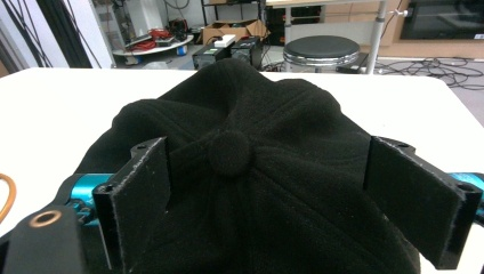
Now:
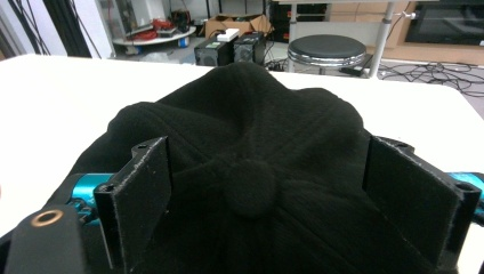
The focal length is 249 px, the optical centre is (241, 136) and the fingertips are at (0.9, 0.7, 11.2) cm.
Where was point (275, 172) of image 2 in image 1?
[250, 139]
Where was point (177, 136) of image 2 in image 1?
[173, 124]
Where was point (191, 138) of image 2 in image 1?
[184, 125]
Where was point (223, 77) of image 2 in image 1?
[211, 72]
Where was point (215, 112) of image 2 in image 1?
[206, 103]
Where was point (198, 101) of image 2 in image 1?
[191, 94]
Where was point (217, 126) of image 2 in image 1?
[207, 113]
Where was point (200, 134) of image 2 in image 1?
[192, 121]
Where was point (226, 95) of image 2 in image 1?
[215, 88]
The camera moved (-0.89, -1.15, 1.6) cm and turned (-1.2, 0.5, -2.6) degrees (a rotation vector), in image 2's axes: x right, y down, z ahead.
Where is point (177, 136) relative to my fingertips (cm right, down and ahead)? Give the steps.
Same point in image 1: (173, 124)
Lens distortion: small
Without the rotation = (173, 124) rotated by (1.2, -0.5, 2.6) degrees = (171, 116)
Shift in y = 116 - 136 = -20 px
Pixels from centre = 116 - 136 = -20 px
Depth = (focal length * move down - pixels from centre * move ahead) / shift = (249 * (-1.15) - (-20) * 1.6) / (-20) = (-286.35 - (-32)) / (-20) = -254.35 / (-20) = 12.7 cm
Right of the camera = (x - centre x) * depth / focal length = (177 - 241) * 12.7 / 249 = -3.3 cm
Down from the camera = (y - centre y) * depth / focal length = (136 - 136) * 12.7 / 249 = 0.0 cm
From the fingertips = (right, down, depth) - fingertips = (-3.3, 0.0, 12.7) - (0.9, 0.7, 11.2) = (-4.2, -0.7, 1.5) cm
Between the fingers? no
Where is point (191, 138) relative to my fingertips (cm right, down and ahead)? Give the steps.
Same point in image 1: (184, 125)
Lens distortion: small
Without the rotation = (184, 125) rotated by (1.2, -0.5, 2.6) degrees = (182, 117)
Shift in y = 117 - 138 = -21 px
Pixels from centre = 117 - 136 = -19 px
Depth = (focal length * move down - pixels from centre * move ahead) / shift = (249 * (-1.15) - (-19) * 1.6) / (-21) = (-286.35 - (-30.4)) / (-21) = -255.95 / (-21) = 12.2 cm
Right of the camera = (x - centre x) * depth / focal length = (191 - 241) * 12.2 / 249 = -2.4 cm
Down from the camera = (y - centre y) * depth / focal length = (138 - 136) * 12.2 / 249 = 0.1 cm
From the fingertips = (right, down, depth) - fingertips = (-2.4, 0.1, 12.2) - (0.9, 0.7, 11.2) = (-3.3, -0.6, 1.0) cm
Between the fingers? maybe
